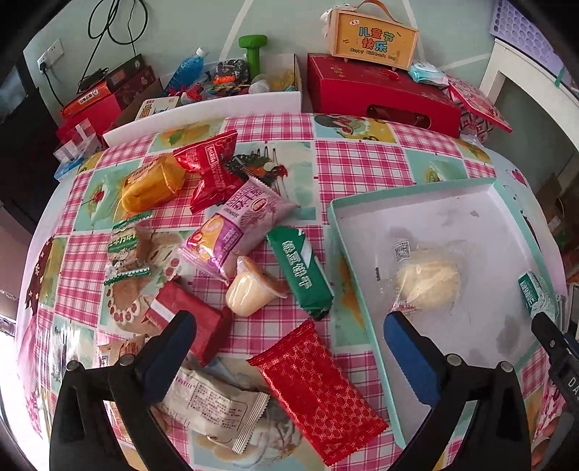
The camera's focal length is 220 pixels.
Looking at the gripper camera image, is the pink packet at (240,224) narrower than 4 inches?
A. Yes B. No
A. Yes
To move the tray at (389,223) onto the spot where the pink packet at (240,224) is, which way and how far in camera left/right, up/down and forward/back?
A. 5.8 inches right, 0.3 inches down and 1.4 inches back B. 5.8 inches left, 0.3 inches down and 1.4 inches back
B. 5.8 inches left, 0.3 inches down and 1.4 inches back
